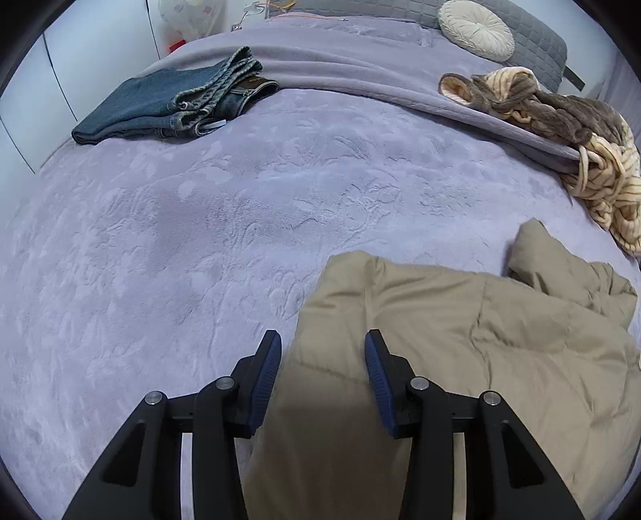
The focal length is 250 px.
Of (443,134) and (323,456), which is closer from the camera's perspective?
(323,456)

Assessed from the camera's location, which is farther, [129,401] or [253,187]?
[253,187]

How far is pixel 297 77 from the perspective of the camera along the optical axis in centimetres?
32.0

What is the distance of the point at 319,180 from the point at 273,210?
5.4cm

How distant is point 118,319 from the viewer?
141 millimetres

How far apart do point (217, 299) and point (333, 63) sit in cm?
42.3

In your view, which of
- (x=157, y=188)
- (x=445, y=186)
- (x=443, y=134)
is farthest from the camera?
(x=443, y=134)

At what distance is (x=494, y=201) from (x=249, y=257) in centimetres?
26.4

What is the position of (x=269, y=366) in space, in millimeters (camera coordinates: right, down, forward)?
(-22, 38, 94)

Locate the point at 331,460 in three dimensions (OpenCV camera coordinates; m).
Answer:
(0.004, 0.084, 0.088)

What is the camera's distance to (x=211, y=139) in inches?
9.52

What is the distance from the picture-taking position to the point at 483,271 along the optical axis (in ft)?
0.620

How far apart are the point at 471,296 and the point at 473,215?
125 millimetres

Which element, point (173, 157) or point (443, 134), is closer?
point (173, 157)

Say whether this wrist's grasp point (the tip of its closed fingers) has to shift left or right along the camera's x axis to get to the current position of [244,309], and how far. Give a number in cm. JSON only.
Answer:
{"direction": "left", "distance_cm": 5.1}

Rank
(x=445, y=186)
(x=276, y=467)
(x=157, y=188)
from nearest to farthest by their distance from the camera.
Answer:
(x=276, y=467), (x=157, y=188), (x=445, y=186)

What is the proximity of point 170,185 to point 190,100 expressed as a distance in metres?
0.153

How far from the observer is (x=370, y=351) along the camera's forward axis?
104 mm

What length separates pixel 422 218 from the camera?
0.681ft

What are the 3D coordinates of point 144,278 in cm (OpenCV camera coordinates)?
(-13.8, 0.4, 15.6)

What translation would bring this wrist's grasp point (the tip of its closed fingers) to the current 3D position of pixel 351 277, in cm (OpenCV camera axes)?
(1.6, -3.3, 0.9)

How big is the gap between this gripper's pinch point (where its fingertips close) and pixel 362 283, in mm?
38

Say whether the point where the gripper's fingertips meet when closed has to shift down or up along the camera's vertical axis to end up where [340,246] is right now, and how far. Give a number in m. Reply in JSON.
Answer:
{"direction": "up", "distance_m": 0.055}

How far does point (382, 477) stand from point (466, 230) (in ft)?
0.695

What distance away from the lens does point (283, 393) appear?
0.106 meters

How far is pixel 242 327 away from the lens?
15.1cm

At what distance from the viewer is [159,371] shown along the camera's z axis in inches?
5.14
